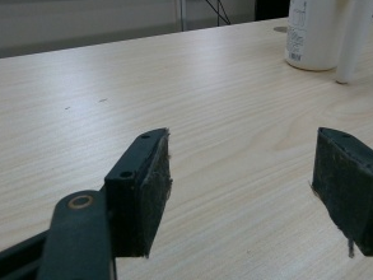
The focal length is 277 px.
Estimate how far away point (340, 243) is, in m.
0.144
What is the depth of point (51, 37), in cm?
139.2
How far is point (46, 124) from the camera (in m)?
0.235
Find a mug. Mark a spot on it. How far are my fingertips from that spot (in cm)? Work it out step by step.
Where the fingertips would meet: at (243, 145), depth: about 11.4 cm
Mug: at (320, 26), depth: about 31.1 cm
Forward = object depth - fingertip depth = 31.1 - 11.4 = 19.7 cm
Right of the fingertips: about 10.3 cm
Down from the fingertips: about -12.2 cm
Straight-line distance = sqrt(forward^2 + right^2 + down^2) = sqrt(19.7^2 + 10.3^2 + (-12.2)^2) = 25.4 cm
